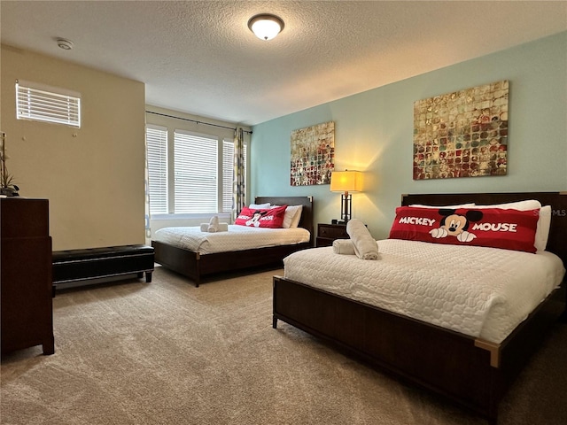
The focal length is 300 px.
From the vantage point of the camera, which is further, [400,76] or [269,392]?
[400,76]

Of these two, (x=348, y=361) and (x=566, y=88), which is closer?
(x=348, y=361)

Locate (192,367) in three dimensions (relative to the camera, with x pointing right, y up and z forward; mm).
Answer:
(-573, -976, 1881)

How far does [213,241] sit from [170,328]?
57.6 inches

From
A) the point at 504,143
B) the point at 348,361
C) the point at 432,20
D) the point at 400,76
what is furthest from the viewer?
the point at 400,76

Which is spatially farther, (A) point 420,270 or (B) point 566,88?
(B) point 566,88

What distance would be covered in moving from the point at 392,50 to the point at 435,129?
1099mm

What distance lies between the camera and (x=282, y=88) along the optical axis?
4238 mm

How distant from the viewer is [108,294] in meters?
3.37

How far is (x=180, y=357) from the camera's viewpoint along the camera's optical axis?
6.55 ft

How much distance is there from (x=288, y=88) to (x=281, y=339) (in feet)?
11.0

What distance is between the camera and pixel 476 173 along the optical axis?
3285 mm

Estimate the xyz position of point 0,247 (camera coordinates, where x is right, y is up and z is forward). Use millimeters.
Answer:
(-1758, -217, 1852)

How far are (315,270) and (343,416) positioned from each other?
902 millimetres

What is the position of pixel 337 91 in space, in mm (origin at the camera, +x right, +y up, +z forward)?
(794, 1762, 4344)

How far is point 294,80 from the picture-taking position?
3920 millimetres

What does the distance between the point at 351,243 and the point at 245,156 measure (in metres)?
4.53

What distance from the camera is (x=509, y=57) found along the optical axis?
120 inches

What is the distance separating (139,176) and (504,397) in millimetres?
4369

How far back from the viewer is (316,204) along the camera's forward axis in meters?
5.02

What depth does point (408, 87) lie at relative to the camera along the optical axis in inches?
151

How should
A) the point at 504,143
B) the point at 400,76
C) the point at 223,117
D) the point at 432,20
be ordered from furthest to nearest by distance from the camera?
the point at 223,117 > the point at 400,76 > the point at 504,143 > the point at 432,20

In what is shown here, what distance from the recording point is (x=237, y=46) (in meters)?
3.06
